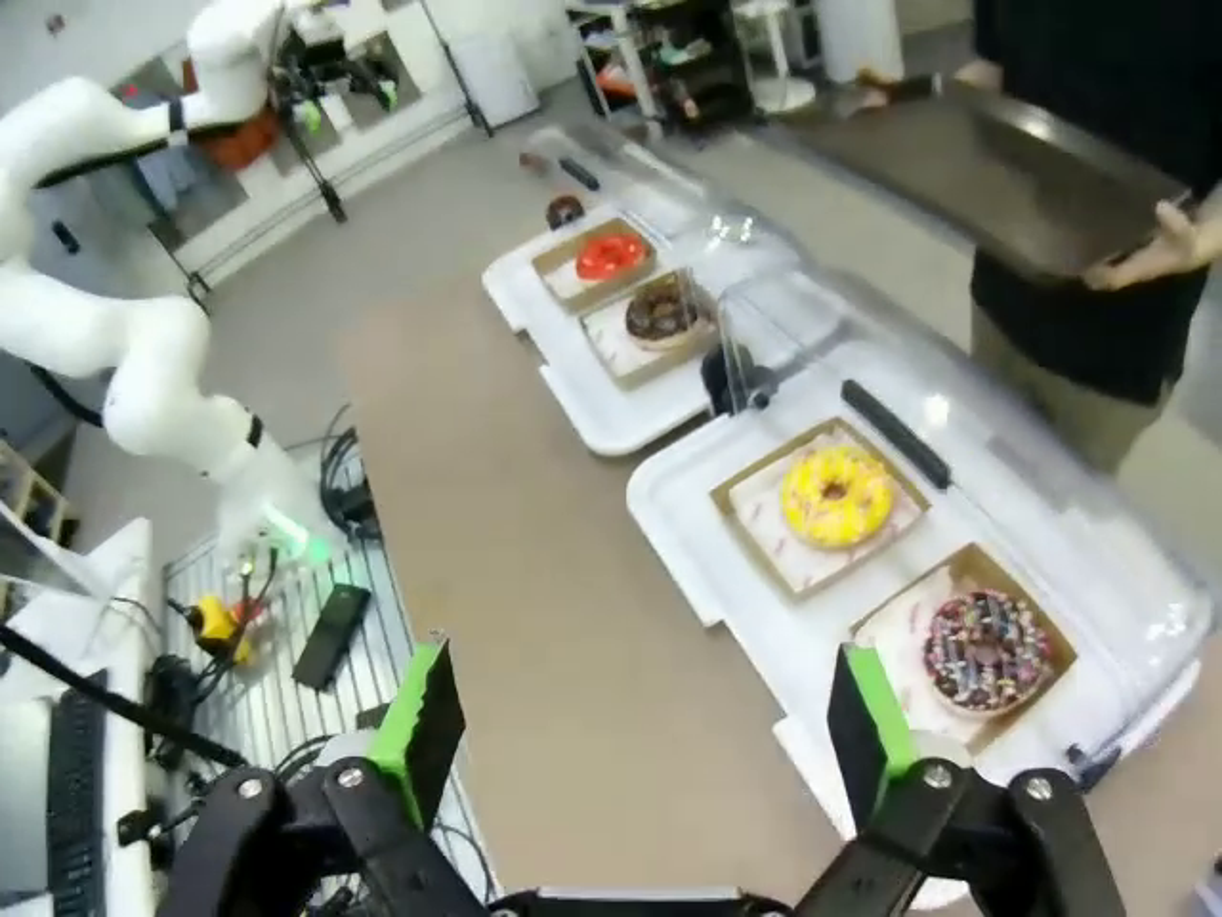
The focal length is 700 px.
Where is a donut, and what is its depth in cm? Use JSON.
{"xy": [837, 497], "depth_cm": 56.8}
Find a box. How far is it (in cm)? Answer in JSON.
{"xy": [799, 568], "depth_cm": 56.0}
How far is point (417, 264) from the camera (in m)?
2.902
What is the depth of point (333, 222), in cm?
363.1
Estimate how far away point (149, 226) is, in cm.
313.5
